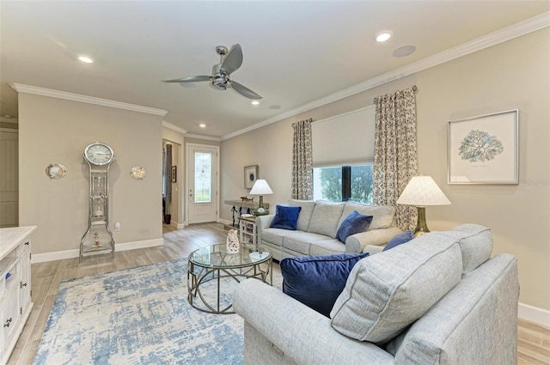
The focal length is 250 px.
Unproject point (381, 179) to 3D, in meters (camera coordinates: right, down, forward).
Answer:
(1.49, -0.04, 3.47)

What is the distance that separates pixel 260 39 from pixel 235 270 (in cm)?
292

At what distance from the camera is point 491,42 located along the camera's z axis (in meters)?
2.56

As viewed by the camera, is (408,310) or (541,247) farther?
(541,247)

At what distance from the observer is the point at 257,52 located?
2.85 meters

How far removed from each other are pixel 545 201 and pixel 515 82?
1.17 metres

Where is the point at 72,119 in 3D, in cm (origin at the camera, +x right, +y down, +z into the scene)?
(-350, -108, 431)

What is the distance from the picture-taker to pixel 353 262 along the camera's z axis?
1.26 metres

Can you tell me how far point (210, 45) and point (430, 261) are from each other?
279cm

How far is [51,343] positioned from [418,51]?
4520mm

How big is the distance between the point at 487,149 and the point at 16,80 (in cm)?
619

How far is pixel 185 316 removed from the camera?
2.40 metres

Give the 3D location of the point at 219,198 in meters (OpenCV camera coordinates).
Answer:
(-1.77, 0.52, 7.96)

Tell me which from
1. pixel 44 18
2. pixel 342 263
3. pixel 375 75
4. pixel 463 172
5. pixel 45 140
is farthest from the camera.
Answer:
pixel 45 140

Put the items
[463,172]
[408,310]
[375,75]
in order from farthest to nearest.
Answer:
[375,75] → [463,172] → [408,310]

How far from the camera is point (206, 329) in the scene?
2.21 m

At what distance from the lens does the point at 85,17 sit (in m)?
2.26

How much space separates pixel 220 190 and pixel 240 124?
2571mm

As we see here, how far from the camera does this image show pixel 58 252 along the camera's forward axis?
13.7 ft

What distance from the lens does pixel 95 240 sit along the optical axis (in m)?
4.43

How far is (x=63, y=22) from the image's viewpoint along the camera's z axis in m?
2.33

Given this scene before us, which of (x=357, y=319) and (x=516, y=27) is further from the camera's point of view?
(x=516, y=27)

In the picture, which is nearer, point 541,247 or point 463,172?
point 541,247
